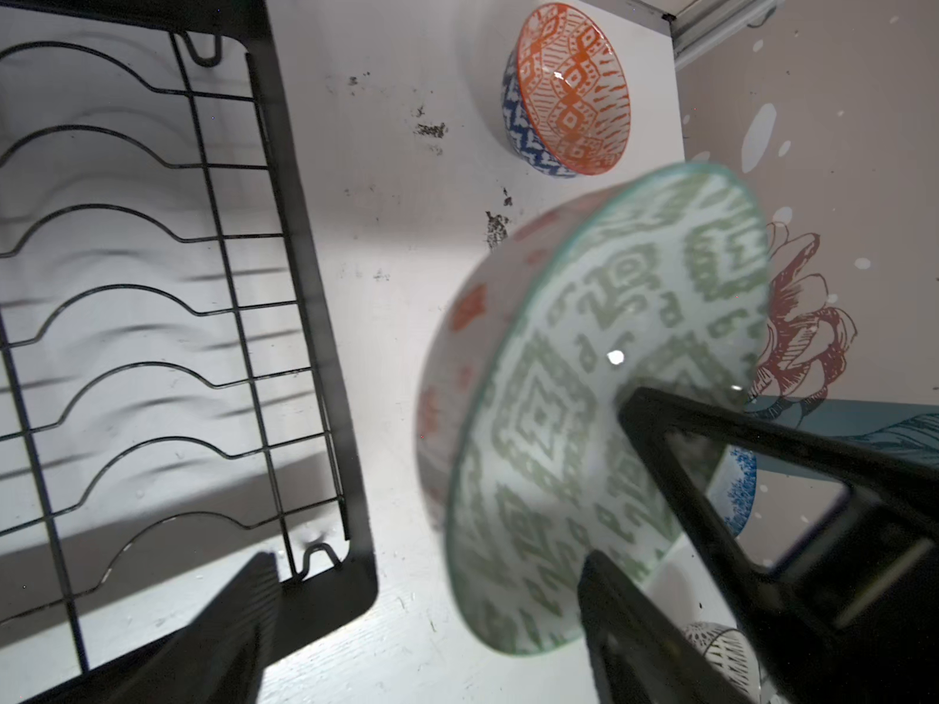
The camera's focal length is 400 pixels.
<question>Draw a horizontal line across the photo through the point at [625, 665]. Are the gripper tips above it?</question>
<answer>yes</answer>
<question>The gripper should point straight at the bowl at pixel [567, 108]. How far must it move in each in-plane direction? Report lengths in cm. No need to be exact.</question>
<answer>right by 13; up by 10</answer>
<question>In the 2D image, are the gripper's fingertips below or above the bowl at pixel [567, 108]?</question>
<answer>below</answer>
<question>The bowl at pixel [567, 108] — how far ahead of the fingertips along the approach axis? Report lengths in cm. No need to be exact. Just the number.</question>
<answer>33</answer>
